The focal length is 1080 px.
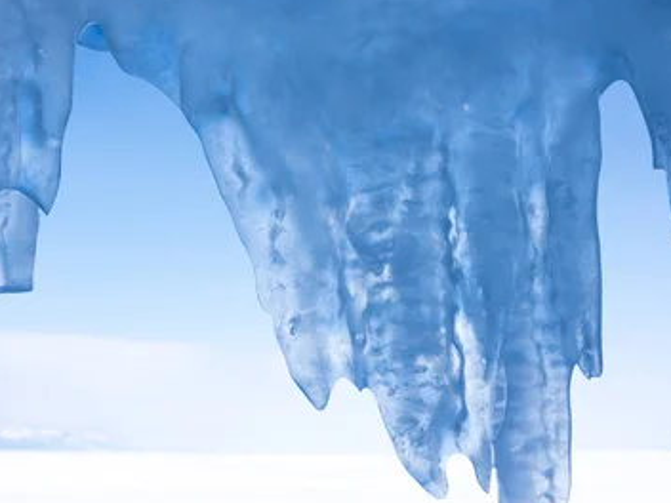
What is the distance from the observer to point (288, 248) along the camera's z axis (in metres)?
2.95

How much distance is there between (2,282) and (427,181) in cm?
123

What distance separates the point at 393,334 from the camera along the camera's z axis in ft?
9.15

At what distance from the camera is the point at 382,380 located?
9.19 feet

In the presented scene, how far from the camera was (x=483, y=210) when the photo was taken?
2.85 m

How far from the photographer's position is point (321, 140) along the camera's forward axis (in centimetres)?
294

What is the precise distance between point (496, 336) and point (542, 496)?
16.5 inches

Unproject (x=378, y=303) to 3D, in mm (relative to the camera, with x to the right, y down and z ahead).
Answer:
(111, 136, 2813)

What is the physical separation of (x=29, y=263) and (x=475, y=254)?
1.27 metres

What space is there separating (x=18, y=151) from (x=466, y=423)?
1.35m

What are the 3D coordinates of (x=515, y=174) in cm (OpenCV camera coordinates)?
(48, -20, 288)

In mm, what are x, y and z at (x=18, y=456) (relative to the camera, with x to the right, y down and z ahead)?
(-3650, 2359, 12233)

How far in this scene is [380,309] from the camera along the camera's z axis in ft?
9.22

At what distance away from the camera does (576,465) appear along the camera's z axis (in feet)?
36.1

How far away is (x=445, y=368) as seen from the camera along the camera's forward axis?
2786mm

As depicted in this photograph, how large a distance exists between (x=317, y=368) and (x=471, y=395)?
41 centimetres

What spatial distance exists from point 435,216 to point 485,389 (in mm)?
468

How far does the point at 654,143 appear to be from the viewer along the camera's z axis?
284 cm
